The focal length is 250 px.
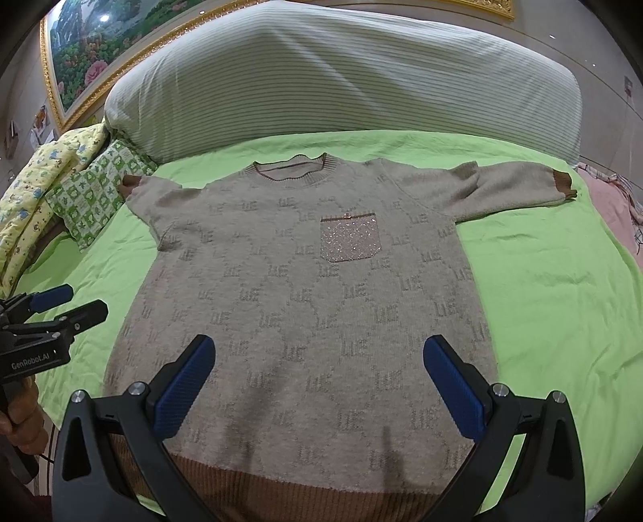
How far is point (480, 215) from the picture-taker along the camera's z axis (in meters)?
0.290

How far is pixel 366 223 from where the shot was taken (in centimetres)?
30.4

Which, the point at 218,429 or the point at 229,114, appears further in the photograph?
the point at 229,114

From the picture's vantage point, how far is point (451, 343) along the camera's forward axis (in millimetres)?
180

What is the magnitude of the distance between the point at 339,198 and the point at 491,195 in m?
0.246

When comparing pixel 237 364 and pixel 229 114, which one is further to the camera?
pixel 229 114

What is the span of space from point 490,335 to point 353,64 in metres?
0.521

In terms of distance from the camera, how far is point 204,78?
1.246 ft

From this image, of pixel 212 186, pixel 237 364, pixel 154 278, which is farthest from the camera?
pixel 212 186

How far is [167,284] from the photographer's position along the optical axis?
10.99 inches

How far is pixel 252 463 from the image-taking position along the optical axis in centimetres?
13.7

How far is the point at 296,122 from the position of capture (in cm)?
48.1

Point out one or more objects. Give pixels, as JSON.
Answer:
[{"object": "framed painting", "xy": [100, 36]}]

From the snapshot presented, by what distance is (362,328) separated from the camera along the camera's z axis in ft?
0.691

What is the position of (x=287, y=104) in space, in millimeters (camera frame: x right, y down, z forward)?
(-70, -352, 449)

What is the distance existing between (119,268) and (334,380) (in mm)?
406

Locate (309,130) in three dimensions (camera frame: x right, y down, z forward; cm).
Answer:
(-2.4, -30.4, 49.4)

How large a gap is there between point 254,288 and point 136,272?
22.8cm
